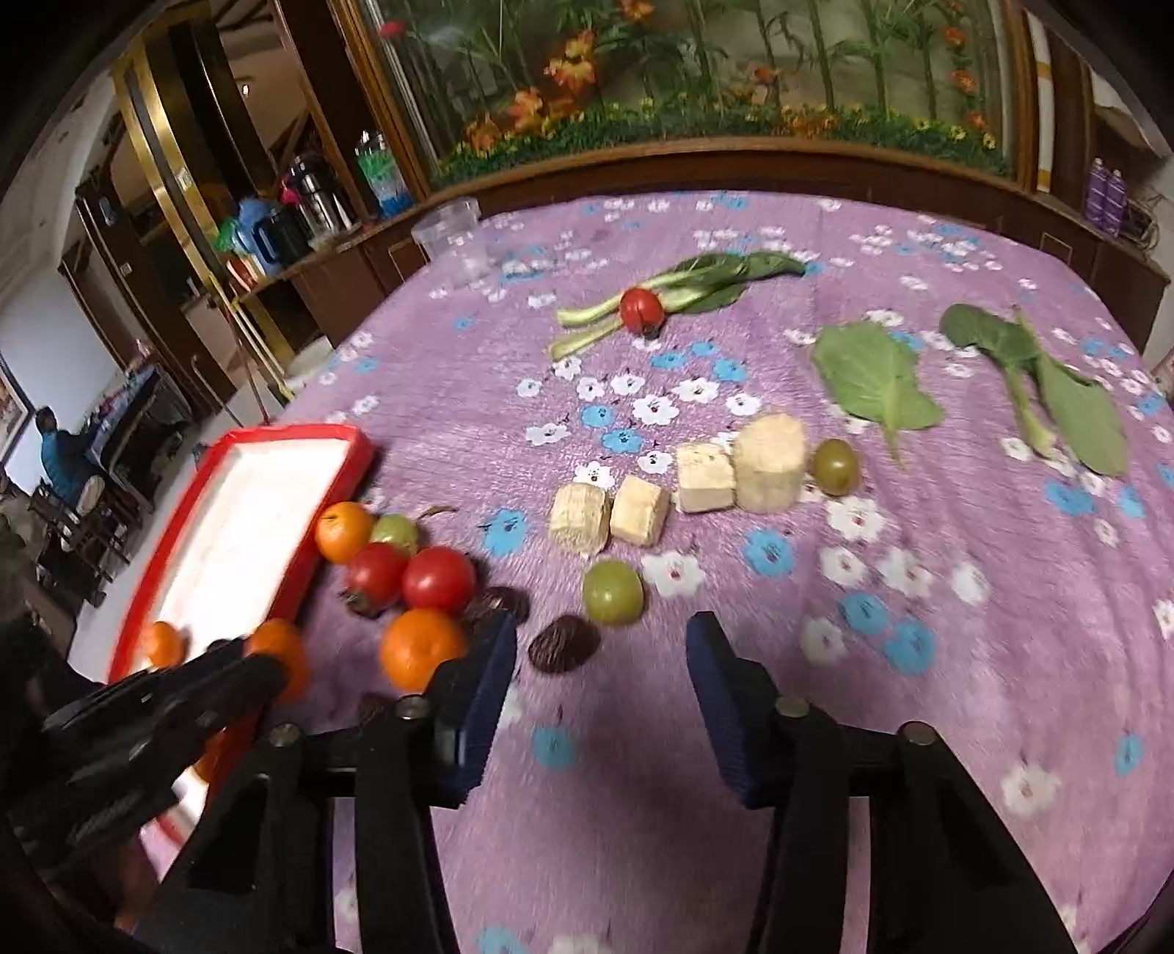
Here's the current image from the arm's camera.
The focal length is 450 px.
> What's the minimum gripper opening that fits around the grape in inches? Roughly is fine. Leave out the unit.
1
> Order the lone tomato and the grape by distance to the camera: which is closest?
grape
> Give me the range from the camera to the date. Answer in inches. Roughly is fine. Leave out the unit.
6
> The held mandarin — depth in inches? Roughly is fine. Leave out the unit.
5
